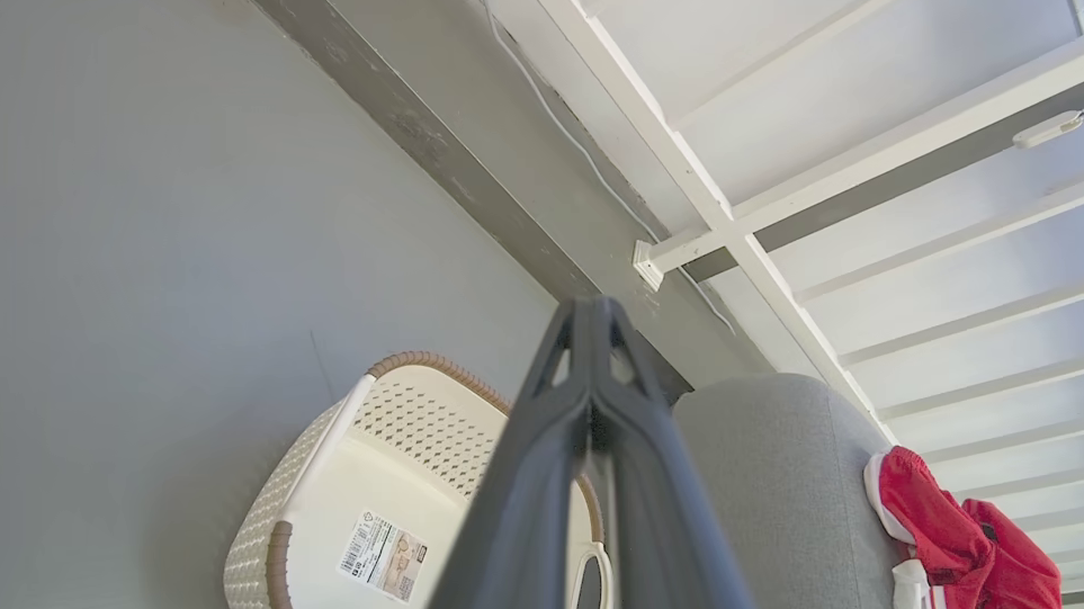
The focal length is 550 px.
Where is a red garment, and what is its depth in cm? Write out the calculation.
Pixel: (978, 608)
Opposite edges: (897, 590), (1043, 553)
Apparent span = sqrt((1043 - 897)**2 + (590 - 553)**2) = 151 px
Real span ~ 14.5 cm
Depth = focal length * real span / apparent span = 550 * 14.5 / 151 = 52.8 cm
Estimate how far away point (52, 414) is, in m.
0.364
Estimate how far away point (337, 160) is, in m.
0.640
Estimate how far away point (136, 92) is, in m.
0.490
